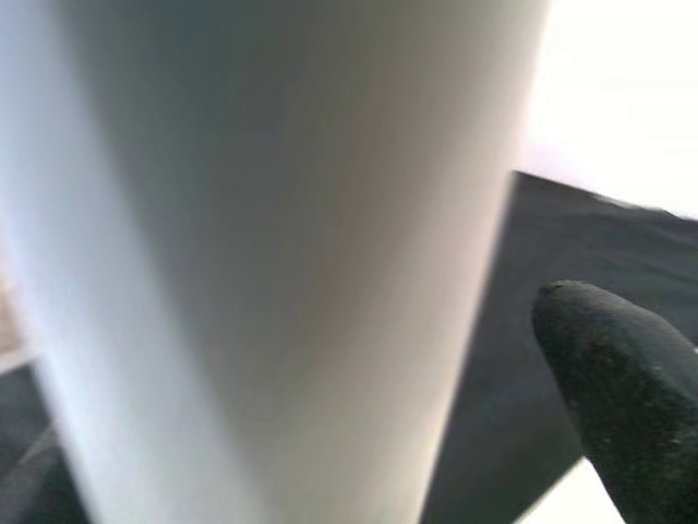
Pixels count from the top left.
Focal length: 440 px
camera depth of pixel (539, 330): 3.5 inches
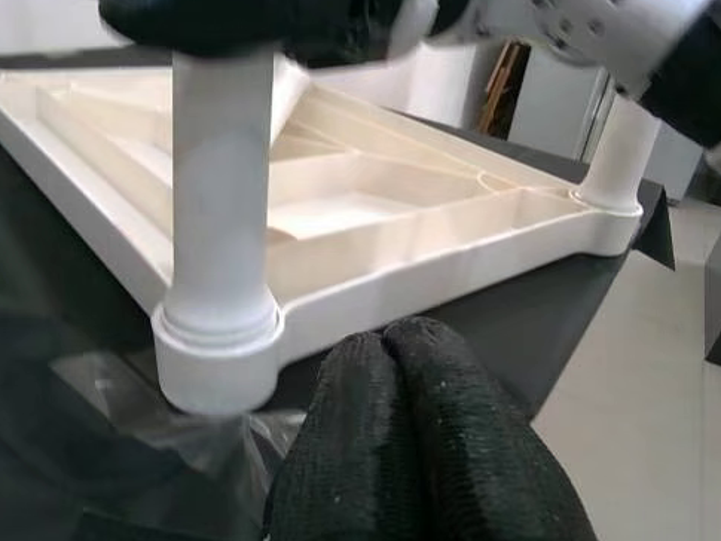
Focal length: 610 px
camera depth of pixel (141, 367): 10.0 inches
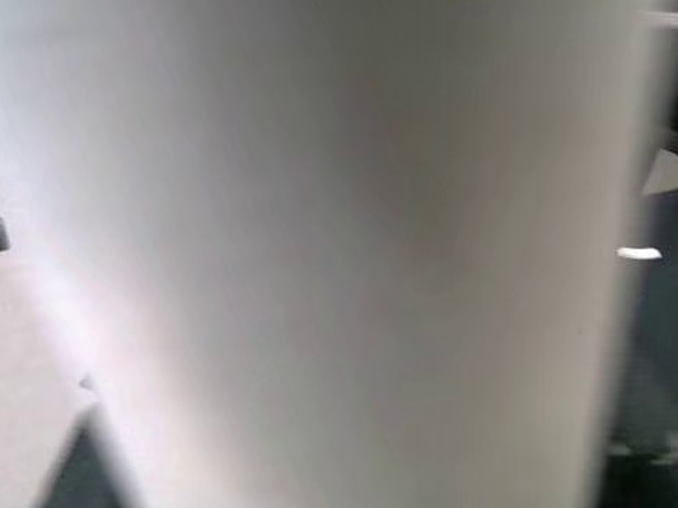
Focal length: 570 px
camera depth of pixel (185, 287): 2.0 inches
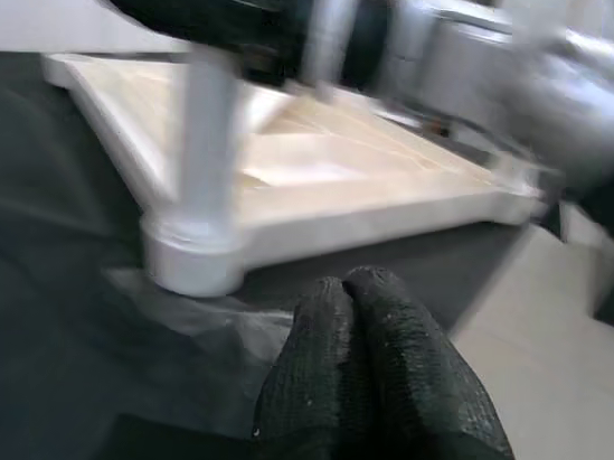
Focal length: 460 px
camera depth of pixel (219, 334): 9.1 inches
